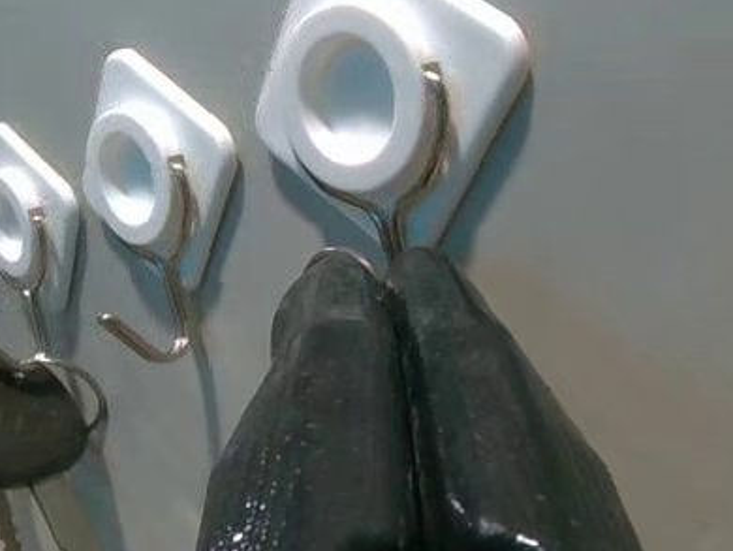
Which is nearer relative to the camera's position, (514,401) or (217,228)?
(514,401)

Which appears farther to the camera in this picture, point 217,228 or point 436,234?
point 217,228

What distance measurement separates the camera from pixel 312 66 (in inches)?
4.49

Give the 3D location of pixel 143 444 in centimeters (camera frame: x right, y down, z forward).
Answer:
(-5.2, 4.0, 17.8)

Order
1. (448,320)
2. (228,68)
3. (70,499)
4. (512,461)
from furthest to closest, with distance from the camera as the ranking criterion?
1. (70,499)
2. (228,68)
3. (448,320)
4. (512,461)

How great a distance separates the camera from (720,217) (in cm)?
9.1

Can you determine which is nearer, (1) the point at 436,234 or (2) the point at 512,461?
(2) the point at 512,461

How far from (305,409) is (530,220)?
53mm

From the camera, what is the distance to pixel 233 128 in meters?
0.136

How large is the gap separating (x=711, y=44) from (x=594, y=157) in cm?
1.9

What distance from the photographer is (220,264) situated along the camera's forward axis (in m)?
0.147

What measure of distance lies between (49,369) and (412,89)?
133mm

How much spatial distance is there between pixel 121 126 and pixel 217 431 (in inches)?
2.55

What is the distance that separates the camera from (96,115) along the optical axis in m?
0.155

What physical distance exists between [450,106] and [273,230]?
4.4 centimetres

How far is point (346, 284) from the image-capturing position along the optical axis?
0.091 meters

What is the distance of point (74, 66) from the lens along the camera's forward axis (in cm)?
15.8

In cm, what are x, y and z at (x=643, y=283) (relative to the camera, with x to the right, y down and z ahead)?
(3.5, 0.1, 9.9)

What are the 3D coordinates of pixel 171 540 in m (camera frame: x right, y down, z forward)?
(-0.046, 0.063, 0.181)

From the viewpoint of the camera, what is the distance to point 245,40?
0.128 m

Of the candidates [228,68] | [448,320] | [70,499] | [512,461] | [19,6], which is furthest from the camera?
[70,499]

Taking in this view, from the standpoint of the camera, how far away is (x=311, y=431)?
2.48 inches

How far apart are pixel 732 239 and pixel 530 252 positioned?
26 mm
